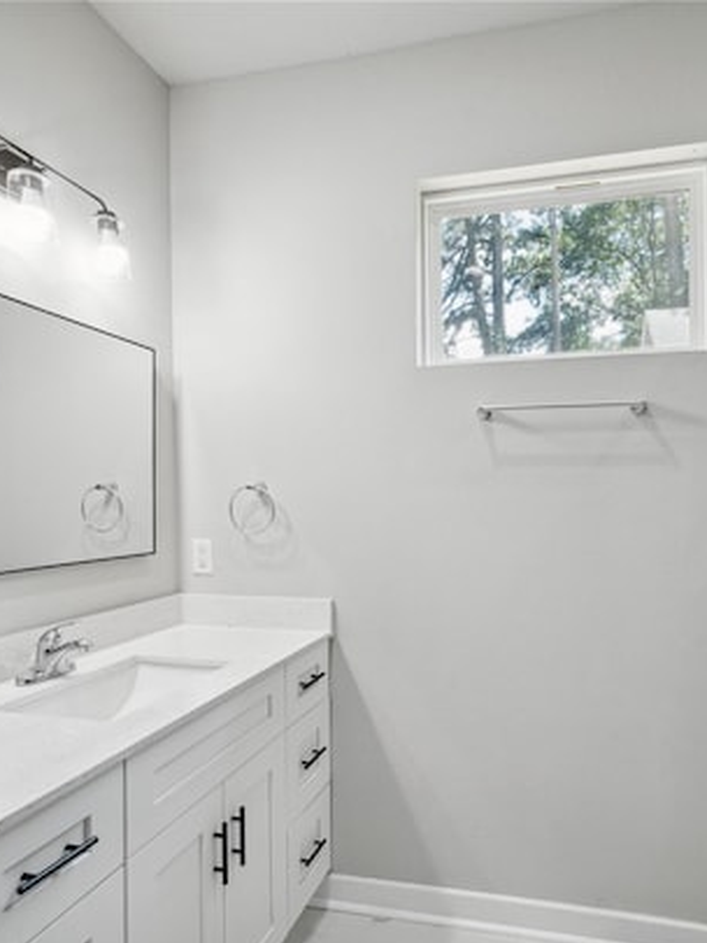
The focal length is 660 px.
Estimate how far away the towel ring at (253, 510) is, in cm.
216.4
